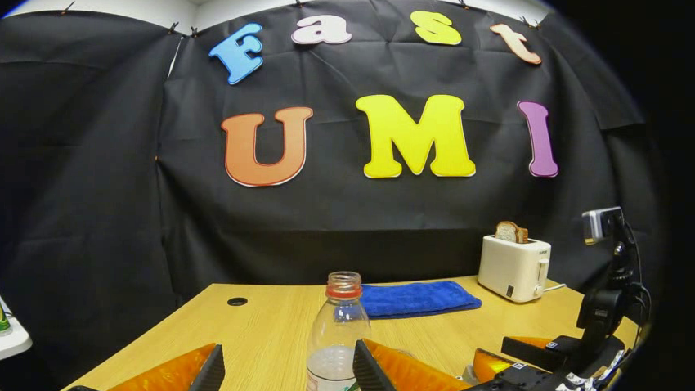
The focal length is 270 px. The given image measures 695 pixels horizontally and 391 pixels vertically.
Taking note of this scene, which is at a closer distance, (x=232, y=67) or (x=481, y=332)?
(x=481, y=332)

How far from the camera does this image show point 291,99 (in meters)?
0.786

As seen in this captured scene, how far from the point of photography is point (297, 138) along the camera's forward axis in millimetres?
755

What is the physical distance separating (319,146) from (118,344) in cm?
92.0

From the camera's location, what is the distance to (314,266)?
711 millimetres

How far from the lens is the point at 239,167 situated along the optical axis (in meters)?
0.744

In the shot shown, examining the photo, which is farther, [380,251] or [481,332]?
[380,251]

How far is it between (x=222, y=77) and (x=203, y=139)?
1.014ft

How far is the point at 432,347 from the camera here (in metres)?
0.357

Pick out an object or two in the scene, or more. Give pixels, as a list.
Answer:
- clear water bottle (334, 357)

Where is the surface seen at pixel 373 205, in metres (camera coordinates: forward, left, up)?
(0.714, -0.071, -0.030)

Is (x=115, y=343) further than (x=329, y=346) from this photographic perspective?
Yes

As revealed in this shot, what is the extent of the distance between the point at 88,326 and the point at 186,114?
0.854m

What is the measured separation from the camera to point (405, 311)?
48.1 cm

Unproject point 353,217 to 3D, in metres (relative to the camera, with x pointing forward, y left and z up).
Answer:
(0.710, -0.017, -0.066)

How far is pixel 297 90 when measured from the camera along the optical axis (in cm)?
79.1

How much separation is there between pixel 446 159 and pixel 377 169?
21.1 centimetres

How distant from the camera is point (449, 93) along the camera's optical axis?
2.477ft
